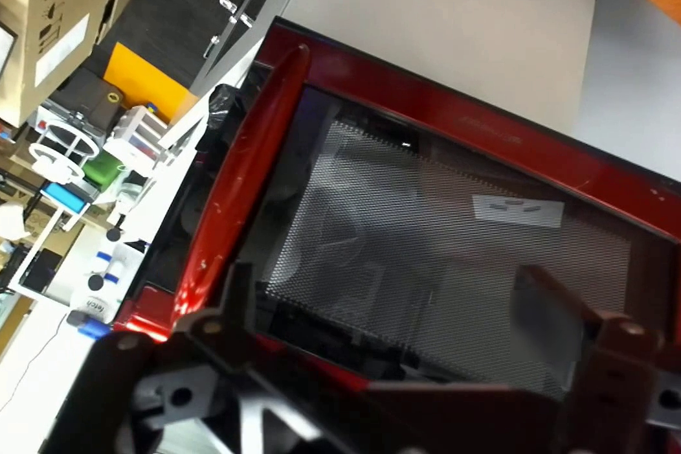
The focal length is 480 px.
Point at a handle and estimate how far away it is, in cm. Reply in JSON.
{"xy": [261, 132], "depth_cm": 29.5}
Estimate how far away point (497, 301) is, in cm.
34.3
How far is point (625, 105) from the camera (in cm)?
91.0
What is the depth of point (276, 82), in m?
0.314
